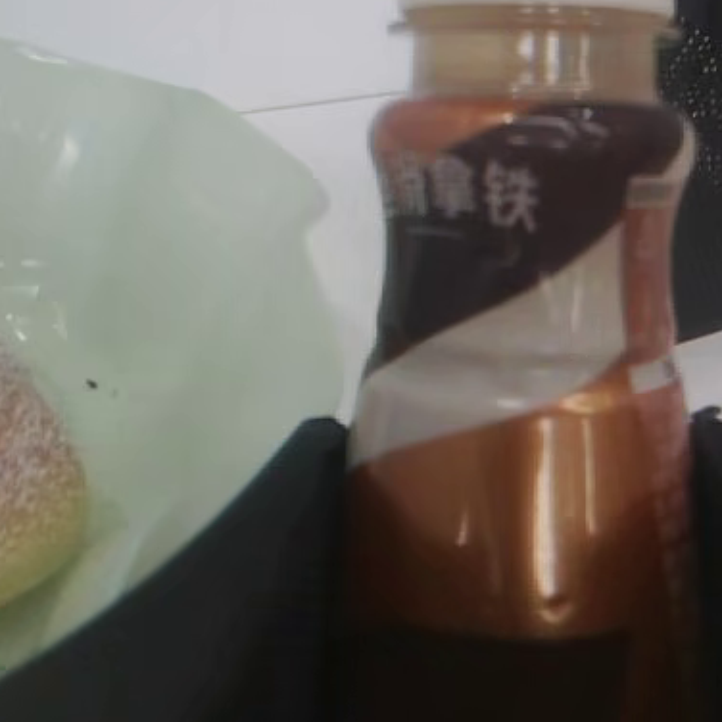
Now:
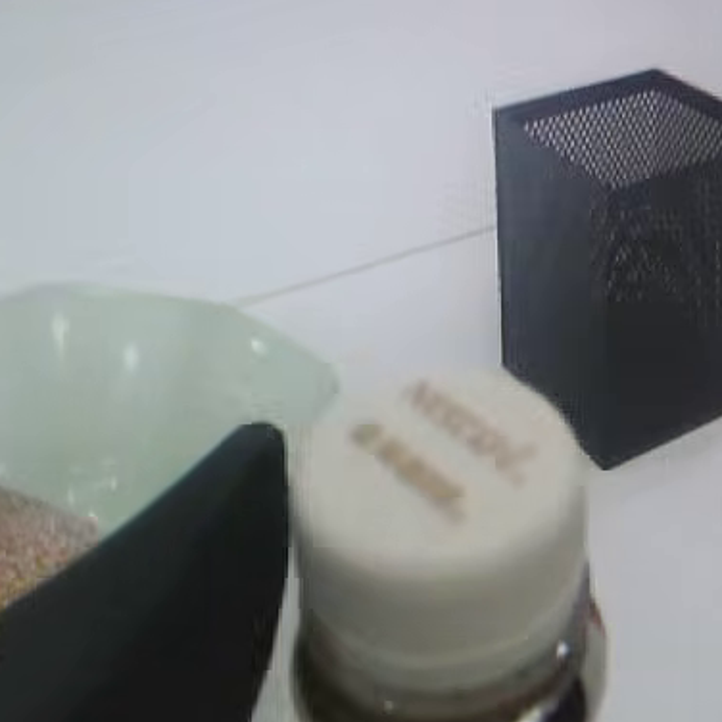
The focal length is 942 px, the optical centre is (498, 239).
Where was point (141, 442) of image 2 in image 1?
[78, 247]
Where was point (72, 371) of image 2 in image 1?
[0, 149]
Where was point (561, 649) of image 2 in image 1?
moved
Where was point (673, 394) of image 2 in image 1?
out of view
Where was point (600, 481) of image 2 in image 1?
hidden
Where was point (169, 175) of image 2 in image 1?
out of view
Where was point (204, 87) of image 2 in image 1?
out of view
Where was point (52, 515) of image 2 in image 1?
out of view
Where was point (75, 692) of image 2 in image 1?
on the gripper
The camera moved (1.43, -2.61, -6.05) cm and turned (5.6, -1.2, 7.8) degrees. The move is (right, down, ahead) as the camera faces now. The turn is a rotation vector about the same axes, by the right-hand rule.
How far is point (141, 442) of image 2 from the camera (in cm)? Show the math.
Same point in image 1: (78, 247)
Lens distortion: small
Without the rotation = (78, 247) rotated by (-5.6, 1.2, -7.8) degrees = (109, 394)
Shift in y = 394 - 442 = -48 px
Pixels from centre = 394 - 239 = 155 px
Depth = (focal length * move down - pixels from centre * move ahead) / shift = (942 * (-2.61) - 155 * (-6.05)) / (-48) = (-2458.62 - (-937.75)) / (-48) = -1520.87 / (-48) = 31.7 cm
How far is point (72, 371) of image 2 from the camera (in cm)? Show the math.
Same point in image 1: (0, 149)
Lens distortion: small
Without the rotation = (0, 149) rotated by (-5.6, 1.2, -7.8) degrees = (24, 308)
Shift in y = 308 - 371 = -63 px
Pixels from centre = 308 - 239 = 69 px
Depth = (focal length * move down - pixels from centre * move ahead) / shift = (942 * (-2.61) - 69 * (-6.05)) / (-63) = (-2458.62 - (-417.45)) / (-63) = -2041.17 / (-63) = 32.4 cm
